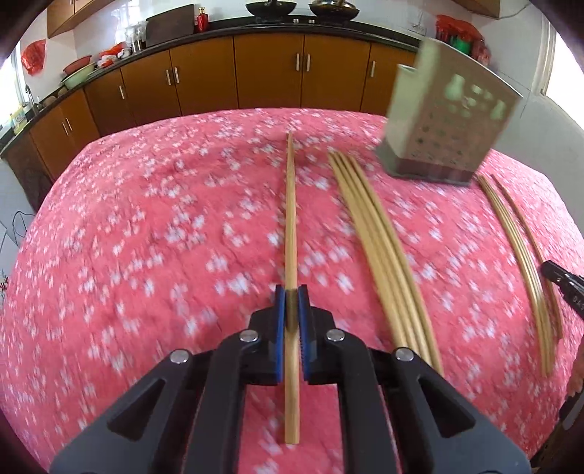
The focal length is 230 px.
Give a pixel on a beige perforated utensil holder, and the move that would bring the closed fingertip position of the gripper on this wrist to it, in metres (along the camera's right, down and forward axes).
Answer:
(443, 116), offset (0.133, -0.140, 0.010)

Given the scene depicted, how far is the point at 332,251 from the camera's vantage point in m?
0.148

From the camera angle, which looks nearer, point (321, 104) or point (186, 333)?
point (186, 333)

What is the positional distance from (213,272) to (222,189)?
7.7 centimetres

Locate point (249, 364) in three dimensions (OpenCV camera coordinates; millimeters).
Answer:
(-14, 42, 66)

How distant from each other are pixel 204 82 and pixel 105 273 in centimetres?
133.8

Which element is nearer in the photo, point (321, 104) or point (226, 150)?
point (226, 150)

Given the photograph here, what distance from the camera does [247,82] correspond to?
41.36 inches

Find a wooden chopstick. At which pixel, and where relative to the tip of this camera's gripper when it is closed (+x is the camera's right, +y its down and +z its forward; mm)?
(291, 218), offset (0, -48, 25)

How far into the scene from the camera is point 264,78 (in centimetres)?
103.7

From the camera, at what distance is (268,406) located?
91mm

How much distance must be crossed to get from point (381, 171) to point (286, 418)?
0.712ft

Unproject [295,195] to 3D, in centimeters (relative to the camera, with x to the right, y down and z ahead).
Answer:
(0.4, -3.3, 17.3)

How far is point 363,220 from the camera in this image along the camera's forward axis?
0.163m

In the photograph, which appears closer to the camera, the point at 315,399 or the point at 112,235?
the point at 315,399

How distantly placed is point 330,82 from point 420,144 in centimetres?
122.5

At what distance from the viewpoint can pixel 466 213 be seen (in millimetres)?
176

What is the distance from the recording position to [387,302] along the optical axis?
0.407ft

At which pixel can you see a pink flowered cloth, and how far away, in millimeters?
(145,237), 147 millimeters

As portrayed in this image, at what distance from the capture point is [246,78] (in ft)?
3.364
